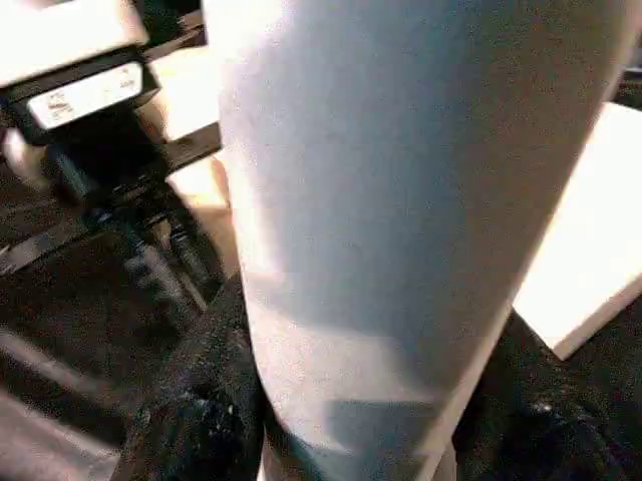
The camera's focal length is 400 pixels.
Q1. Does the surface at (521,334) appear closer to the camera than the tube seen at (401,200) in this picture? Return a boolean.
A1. false

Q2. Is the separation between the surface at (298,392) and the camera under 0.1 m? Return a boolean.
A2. true

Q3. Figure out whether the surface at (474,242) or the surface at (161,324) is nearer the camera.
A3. the surface at (474,242)

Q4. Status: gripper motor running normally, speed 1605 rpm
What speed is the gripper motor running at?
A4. 1605 rpm

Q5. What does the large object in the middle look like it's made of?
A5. Possibly paper or smooth plastic

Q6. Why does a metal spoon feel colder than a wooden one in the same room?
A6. Metal conducts heat away from your hand faster than wood does.

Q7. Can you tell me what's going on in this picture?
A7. A large whitish, tapering object fills the middle of a blurry close-up between two dark gripper fingers, with a black device, cables and a bright white block behind it.

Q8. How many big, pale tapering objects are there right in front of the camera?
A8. There is one.

